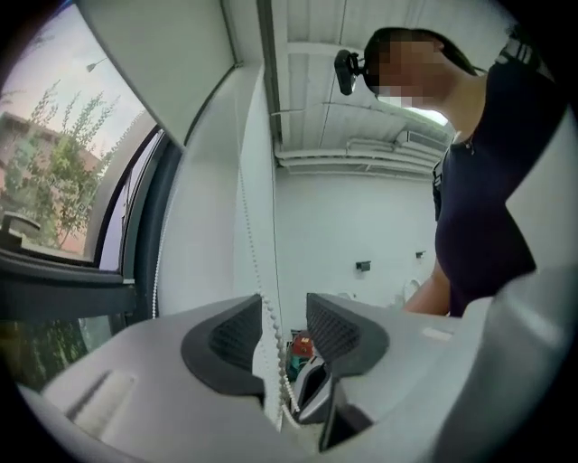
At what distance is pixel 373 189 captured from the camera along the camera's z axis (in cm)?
202.7

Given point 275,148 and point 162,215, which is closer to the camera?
point 162,215

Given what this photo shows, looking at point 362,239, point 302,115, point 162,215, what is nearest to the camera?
point 162,215

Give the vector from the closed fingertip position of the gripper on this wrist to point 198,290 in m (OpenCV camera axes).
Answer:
(-0.201, 0.085, 0.149)

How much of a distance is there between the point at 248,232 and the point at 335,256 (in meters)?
1.638

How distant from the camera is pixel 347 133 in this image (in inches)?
66.82

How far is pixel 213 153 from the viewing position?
35.4 centimetres

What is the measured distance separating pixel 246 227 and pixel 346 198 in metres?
1.994

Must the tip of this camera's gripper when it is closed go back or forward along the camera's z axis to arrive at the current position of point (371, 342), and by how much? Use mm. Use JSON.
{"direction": "back", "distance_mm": 68}

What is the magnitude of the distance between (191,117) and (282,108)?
1.256 meters

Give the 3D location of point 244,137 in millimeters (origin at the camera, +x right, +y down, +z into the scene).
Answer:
(-125, -280, 364)

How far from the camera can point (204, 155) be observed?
13.99 inches

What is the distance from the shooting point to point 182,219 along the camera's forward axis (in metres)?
0.305

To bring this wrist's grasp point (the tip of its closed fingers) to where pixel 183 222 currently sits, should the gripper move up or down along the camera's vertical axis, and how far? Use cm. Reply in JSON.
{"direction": "up", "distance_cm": 6.8}

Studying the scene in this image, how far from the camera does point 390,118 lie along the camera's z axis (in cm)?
132.4

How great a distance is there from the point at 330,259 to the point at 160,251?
178.8 cm

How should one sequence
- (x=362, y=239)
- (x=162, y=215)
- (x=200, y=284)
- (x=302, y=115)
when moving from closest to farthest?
(x=200, y=284) → (x=162, y=215) → (x=302, y=115) → (x=362, y=239)

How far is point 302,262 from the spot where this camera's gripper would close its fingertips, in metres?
1.721

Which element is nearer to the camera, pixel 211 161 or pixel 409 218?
pixel 211 161

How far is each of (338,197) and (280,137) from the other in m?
1.235

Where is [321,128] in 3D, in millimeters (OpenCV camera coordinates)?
(505, -1413, 1653)

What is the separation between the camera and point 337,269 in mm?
1733

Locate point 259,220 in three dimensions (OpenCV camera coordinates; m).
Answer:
(-0.107, -0.035, 0.559)

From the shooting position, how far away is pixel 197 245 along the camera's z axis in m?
0.284

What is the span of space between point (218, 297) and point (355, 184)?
2.393 m

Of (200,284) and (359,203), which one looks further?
(359,203)

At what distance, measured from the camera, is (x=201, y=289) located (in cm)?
25.9
